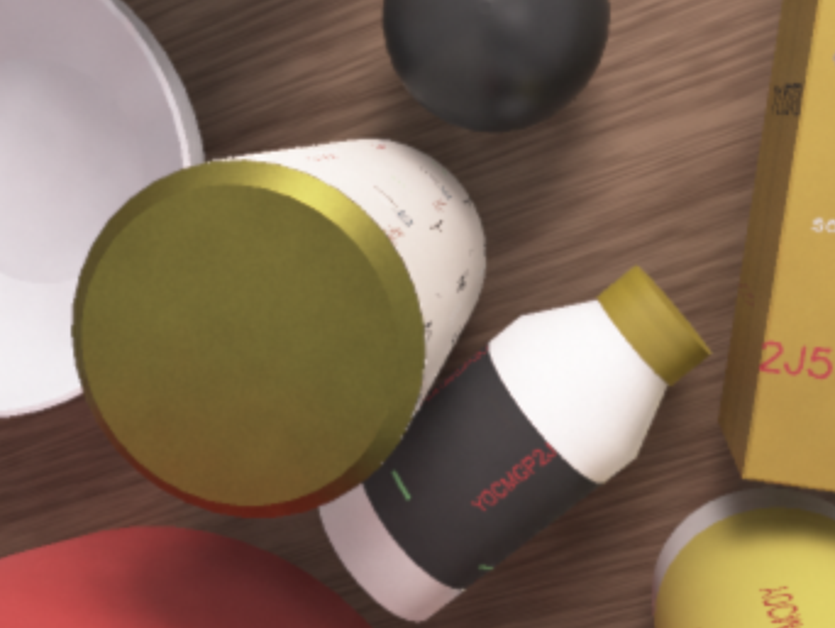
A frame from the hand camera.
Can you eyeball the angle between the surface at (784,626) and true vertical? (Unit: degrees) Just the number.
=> 0
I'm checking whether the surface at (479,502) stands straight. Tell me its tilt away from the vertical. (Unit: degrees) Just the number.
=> 83
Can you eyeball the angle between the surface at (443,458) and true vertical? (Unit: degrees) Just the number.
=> 61
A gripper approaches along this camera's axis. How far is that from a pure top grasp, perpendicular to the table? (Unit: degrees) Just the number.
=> 15
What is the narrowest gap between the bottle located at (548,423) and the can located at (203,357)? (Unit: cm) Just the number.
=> 0.6
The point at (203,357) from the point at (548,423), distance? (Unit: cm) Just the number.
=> 10.0
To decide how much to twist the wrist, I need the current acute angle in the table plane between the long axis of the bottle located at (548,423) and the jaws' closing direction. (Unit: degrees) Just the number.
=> 40
